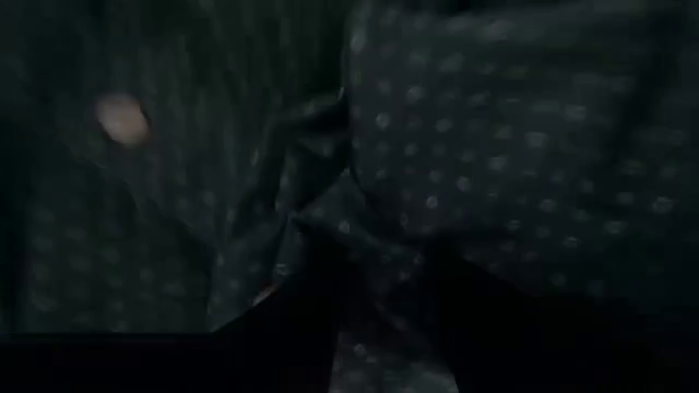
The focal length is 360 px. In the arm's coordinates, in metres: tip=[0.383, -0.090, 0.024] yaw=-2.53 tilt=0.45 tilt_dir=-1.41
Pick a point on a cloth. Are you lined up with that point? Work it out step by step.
Cloth: pixel (382, 262)
Going straight down, the gripper lands at: (384, 258)
Gap right in the image ~ -0.003 m
Gap up in the image ~ 0.001 m
Image right, in the arm's axes = (cos(yaw), sin(yaw)) = (cos(-2.53), sin(-2.53)) = (-0.819, -0.574)
Image up, in the arm's axes = (-sin(yaw), cos(yaw)) = (0.574, -0.819)
Move = gap right * image right + gap up * image up = -0.003 * (-0.819, -0.574) + 0.001 * (0.574, -0.819) = (0.003, 0.001) m
New position = tip + move = (0.383, -0.090) + (0.003, 0.001) = (0.386, -0.089) m
Distance to move = sqrt(0.003**2 + 0.001**2) = 0.003 m
Lined up (within 0.02 m)? 0.003 < 0.02, so yes
